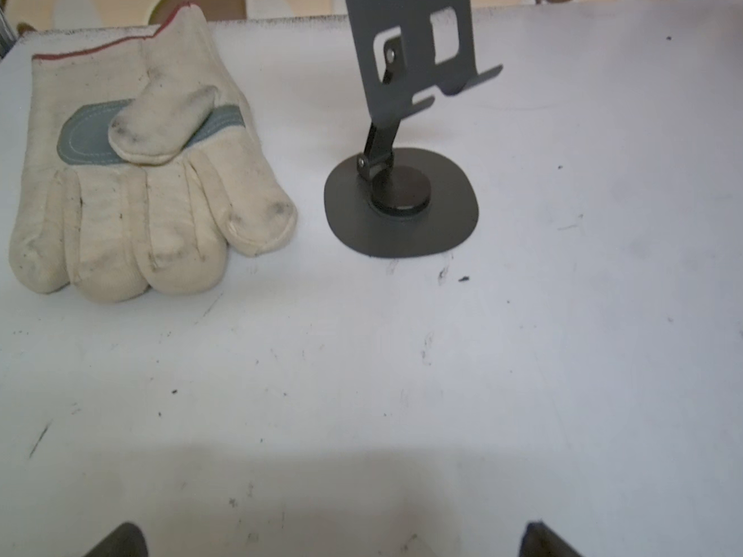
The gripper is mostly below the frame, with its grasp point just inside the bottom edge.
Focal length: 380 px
Query: Quick one: in the hand's frame, is the work glove up or down from the tool line, and how far? I need it in inches. Tell me briefly.
Result: 2.7 inches up in the wrist view.
Query: How much more forward travel do the fingers need to be level with the dark stand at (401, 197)? I need it in inches. Tell me briefly.
Result: 5.7 inches in the pointing direction.
Query: Move the jaws to point at the dark stand: how far each way? I need it in inches. Answer in a sentence.
Result: 1.4 inches to the right and 2.2 inches up should do it.
Query: Horizontally speaking, is the work glove right of the tool tip?
Result: no
